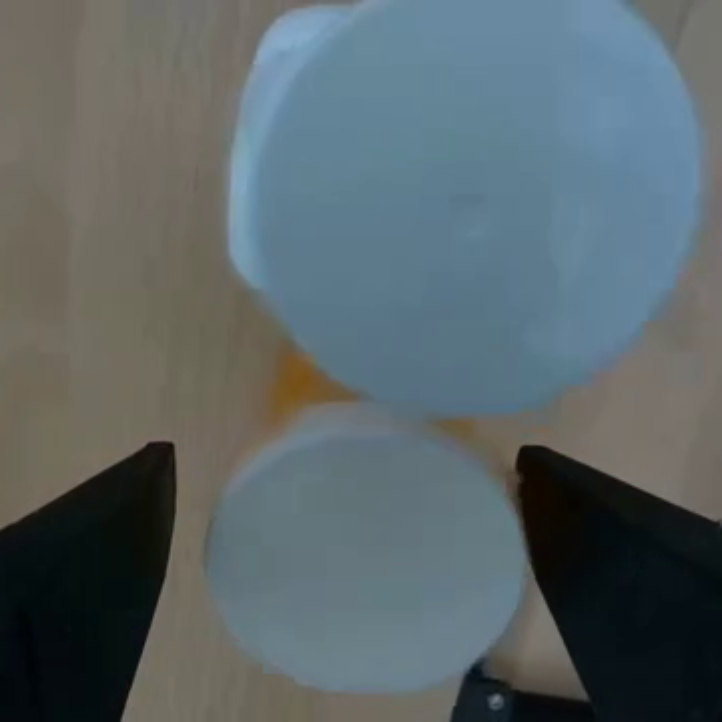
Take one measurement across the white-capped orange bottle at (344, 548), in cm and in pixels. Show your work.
Actual span: about 4.3 cm
Edge pixels: (220, 501), (514, 613)
Span in the image = sqrt((514 - 220)^2 + (613 - 501)^2) = 315 px
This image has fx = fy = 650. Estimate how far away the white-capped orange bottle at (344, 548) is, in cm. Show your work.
Distance from the camera = focal length * actual span / span in the image = 650 * 4.3 / 315 = 8.9 cm
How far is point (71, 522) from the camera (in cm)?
7.5
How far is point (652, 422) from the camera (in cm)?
30.3
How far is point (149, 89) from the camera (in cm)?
13.2
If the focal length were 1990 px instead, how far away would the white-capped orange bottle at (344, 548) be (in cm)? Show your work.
Distance from the camera = focal length * actual span / span in the image = 1990 * 4.3 / 315 = 27.2 cm
